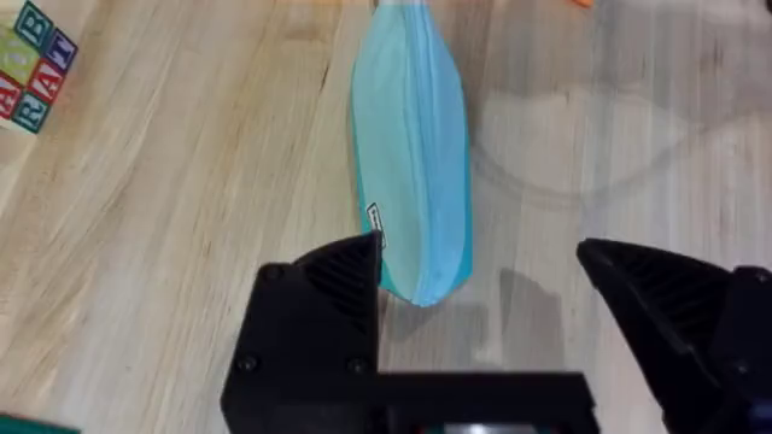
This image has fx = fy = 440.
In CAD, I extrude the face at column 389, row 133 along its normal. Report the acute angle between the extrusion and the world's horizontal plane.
34 degrees.
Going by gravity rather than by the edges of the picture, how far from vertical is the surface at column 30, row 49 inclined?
1 degree.
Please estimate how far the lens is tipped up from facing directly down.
21 degrees.
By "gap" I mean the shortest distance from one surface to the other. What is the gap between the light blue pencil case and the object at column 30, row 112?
25.8 cm.
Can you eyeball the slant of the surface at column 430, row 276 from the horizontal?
66 degrees.
